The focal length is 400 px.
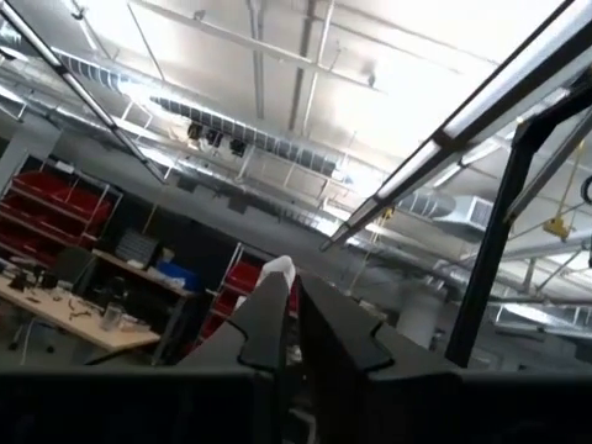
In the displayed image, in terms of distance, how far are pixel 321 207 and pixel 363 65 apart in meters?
1.88

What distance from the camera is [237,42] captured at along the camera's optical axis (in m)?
2.93

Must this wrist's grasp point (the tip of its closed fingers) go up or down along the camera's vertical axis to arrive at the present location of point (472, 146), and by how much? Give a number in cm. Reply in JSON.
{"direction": "up", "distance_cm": 37.1}

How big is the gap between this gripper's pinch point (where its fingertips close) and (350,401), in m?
0.04

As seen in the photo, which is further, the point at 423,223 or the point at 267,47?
the point at 423,223

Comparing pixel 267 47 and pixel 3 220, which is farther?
pixel 3 220

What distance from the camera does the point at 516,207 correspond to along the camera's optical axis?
863 millimetres

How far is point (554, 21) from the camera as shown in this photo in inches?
51.29

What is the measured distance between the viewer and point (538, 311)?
477.0 cm

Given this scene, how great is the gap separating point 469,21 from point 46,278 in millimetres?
2919

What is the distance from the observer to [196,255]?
167.44 inches

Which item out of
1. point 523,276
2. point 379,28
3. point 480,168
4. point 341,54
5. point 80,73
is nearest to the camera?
point 379,28

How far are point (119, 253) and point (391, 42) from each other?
3205mm

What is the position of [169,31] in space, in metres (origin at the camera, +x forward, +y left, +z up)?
(3.245, 1.055, 1.587)

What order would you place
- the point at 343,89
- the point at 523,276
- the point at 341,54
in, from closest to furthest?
the point at 341,54 → the point at 343,89 → the point at 523,276

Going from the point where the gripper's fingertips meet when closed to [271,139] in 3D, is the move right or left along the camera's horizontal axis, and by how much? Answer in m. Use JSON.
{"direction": "left", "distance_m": 0.244}

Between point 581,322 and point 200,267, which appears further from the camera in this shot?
point 581,322

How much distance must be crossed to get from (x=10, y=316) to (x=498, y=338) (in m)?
5.16

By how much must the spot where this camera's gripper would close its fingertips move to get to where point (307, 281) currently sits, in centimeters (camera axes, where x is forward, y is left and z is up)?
(-1.0, -0.2, 0.5)

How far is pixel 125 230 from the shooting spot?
424.4cm

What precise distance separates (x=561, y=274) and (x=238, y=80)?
3559mm

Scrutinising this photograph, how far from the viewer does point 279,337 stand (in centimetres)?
7.0

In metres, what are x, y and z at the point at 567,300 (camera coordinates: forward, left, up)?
(4.031, -2.604, -0.756)

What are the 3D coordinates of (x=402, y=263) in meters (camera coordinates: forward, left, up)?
(4.731, -1.220, -0.480)

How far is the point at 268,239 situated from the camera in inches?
179.43

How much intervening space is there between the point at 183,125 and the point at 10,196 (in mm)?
2032

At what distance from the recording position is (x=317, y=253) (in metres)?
4.65
